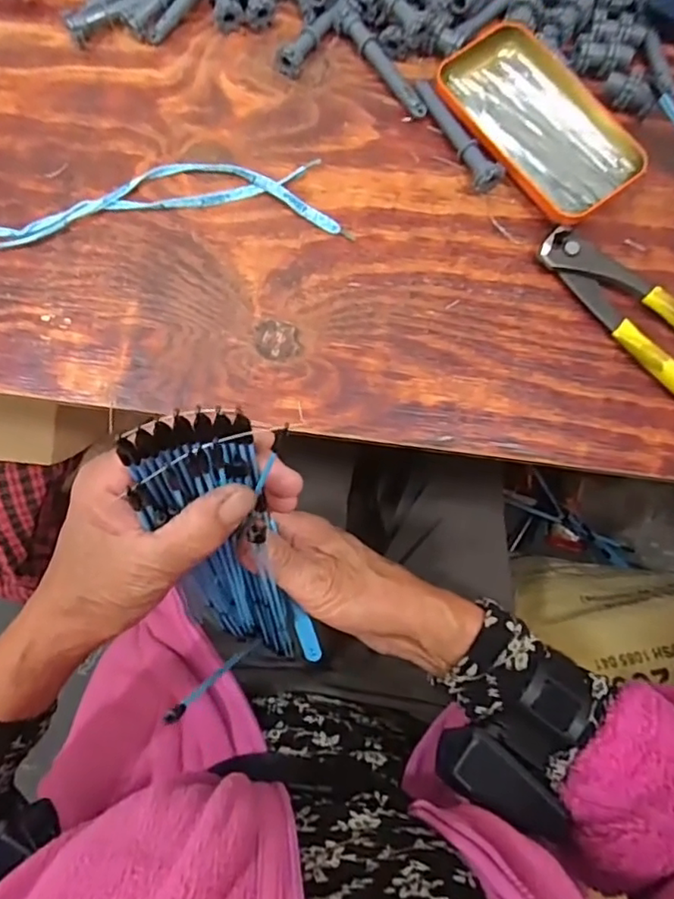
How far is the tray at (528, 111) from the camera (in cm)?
41.2
